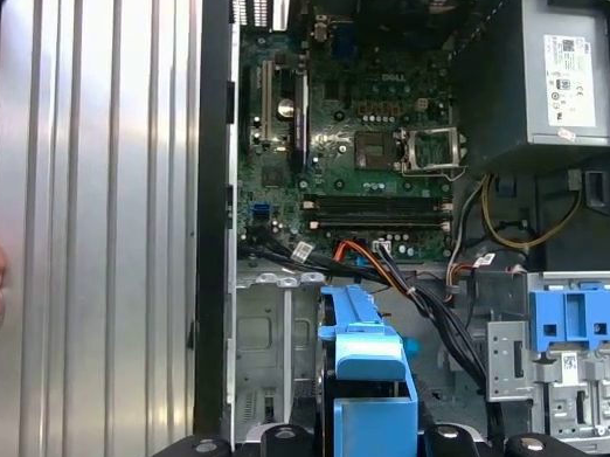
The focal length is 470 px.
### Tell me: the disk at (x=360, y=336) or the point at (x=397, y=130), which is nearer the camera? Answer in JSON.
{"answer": "disk at (x=360, y=336)"}

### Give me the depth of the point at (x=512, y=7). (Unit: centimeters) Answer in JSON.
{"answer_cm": 38.9}

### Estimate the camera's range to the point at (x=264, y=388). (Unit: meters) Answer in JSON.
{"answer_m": 0.480}

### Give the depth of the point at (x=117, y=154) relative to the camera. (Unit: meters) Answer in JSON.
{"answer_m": 0.496}

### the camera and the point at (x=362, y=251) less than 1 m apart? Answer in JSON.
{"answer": true}

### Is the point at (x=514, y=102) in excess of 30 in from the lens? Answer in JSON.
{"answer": false}

